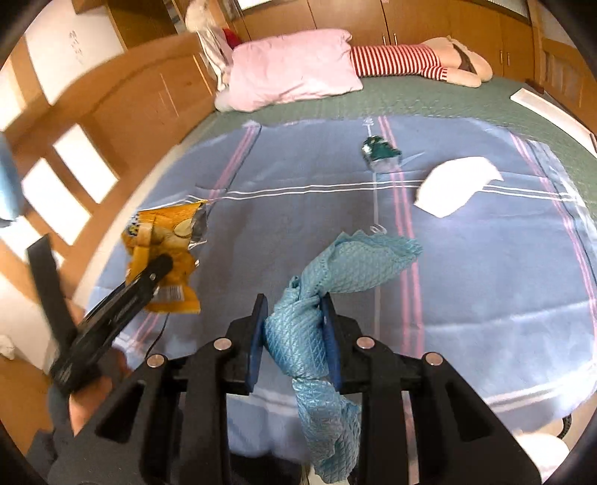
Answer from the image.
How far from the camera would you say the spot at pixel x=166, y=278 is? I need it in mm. approximately 203 mm
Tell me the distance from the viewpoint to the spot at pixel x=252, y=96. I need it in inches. approximately 28.1 in
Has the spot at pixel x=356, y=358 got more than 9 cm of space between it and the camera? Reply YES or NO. NO
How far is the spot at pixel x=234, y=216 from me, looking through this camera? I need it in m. approximately 0.387 m
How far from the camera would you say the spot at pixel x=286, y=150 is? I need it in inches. approximately 18.9 in
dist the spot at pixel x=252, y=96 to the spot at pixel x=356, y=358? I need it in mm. approximately 883 mm
